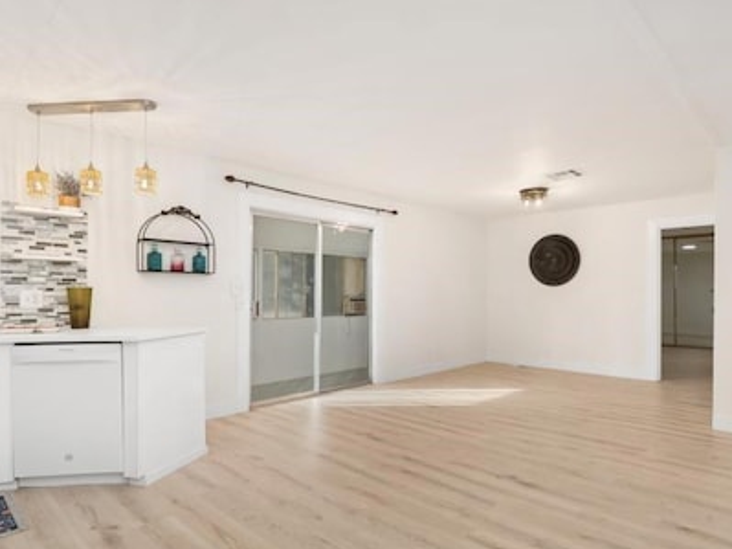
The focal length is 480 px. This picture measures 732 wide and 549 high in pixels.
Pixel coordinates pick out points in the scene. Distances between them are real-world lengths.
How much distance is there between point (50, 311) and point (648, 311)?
261 inches

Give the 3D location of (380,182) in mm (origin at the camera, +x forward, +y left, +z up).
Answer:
(5597, -188, 1047)

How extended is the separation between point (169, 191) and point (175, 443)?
7.37ft

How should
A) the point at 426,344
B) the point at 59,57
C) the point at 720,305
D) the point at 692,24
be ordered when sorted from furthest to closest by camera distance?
the point at 426,344
the point at 720,305
the point at 59,57
the point at 692,24

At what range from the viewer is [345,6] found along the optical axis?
7.34ft

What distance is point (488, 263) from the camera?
320 inches

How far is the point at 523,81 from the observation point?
291 centimetres

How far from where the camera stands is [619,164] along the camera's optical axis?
180 inches

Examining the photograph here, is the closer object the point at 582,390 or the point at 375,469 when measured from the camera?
the point at 375,469

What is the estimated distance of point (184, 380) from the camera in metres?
3.43

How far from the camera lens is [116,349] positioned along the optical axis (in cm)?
305

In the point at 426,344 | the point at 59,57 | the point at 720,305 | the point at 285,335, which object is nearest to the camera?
the point at 59,57

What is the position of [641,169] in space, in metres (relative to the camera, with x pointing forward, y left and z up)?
(4.76, -2.80, 1.06)

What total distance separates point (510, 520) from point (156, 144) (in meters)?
3.97

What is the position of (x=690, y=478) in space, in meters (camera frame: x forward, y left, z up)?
(2.85, -2.04, -1.28)

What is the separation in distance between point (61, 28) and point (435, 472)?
321 cm

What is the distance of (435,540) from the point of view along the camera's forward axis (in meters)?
2.20

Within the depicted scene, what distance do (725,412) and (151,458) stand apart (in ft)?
14.6

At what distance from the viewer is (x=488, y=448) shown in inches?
139

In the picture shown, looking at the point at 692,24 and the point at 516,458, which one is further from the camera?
the point at 516,458

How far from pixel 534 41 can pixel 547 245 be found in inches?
207

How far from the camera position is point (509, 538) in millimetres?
2195

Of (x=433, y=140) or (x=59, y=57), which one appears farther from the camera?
(x=433, y=140)
